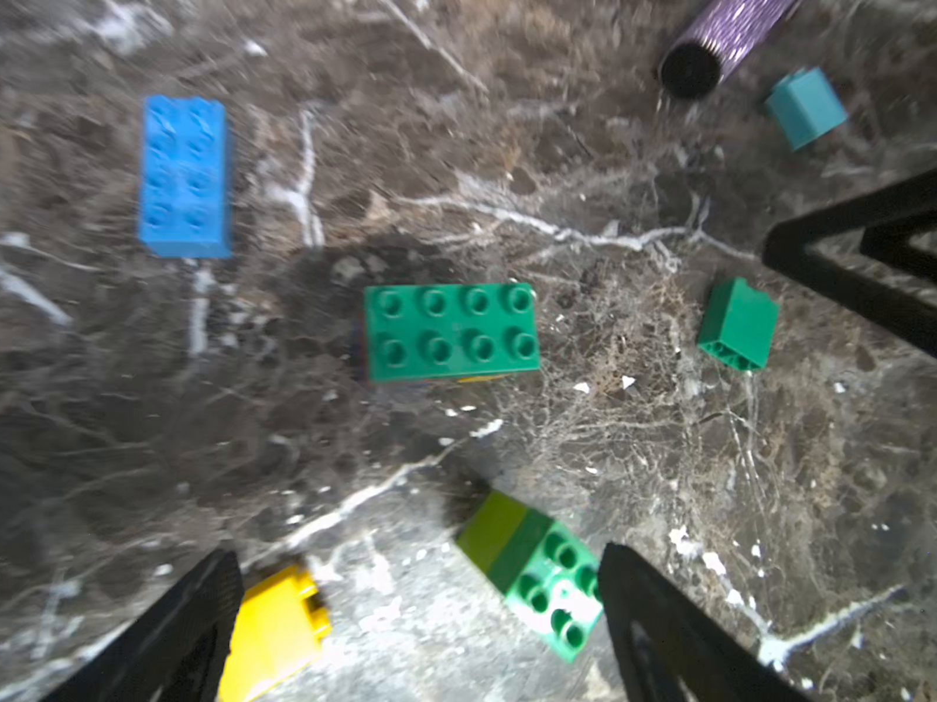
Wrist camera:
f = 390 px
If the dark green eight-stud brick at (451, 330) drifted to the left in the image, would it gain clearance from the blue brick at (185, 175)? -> no
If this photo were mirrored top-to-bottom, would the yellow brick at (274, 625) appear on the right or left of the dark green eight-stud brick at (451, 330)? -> left
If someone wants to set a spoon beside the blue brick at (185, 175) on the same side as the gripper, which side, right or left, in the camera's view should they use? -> right
